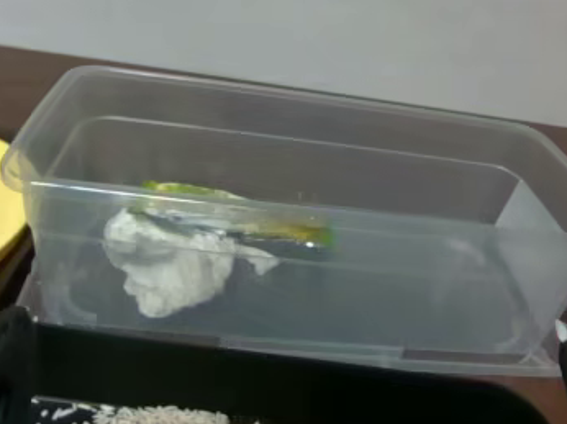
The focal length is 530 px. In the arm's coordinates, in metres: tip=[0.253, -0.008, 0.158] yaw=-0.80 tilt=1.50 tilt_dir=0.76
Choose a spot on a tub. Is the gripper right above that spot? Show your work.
Tub: pixel (458, 195)
Spot straight below the gripper: below the image
Gap right in the image ≈ 0.144 m
Gap up in the image ≈ 0.270 m
Image right, in the arm's axes = (cos(yaw), sin(yaw)) = (cos(-0.80), sin(-0.80)) = (0.697, -0.717)
Image up, in the arm's axes = (-sin(yaw), cos(yaw)) = (0.717, 0.697)
Move = gap right × image right + gap up × image up = 0.144 × (0.697, -0.717) + 0.270 × (0.717, 0.697) = (0.294, 0.085) m
Target = tip + move = (0.253, -0.008) + (0.294, 0.085) = (0.547, 0.077) m
Length of the move = √(0.294² + 0.085²) = 0.306 m
Lined up (within 0.02 m)? 0.306 ≥ 0.02, so no
